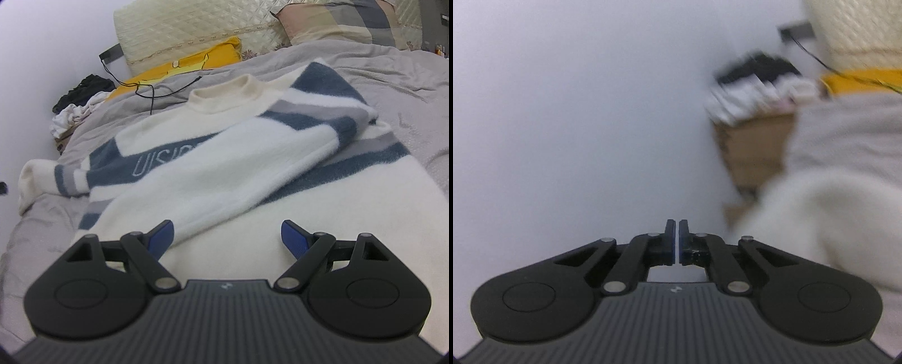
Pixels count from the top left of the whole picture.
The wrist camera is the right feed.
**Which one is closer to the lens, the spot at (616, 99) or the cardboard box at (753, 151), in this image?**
spot at (616, 99)

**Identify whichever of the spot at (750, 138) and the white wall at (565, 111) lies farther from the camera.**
spot at (750, 138)

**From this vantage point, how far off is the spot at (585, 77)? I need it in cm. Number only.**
47.2

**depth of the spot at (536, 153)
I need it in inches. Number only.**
16.1

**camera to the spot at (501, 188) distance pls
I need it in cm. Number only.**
35.3

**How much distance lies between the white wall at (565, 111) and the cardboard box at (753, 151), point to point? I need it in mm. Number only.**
622

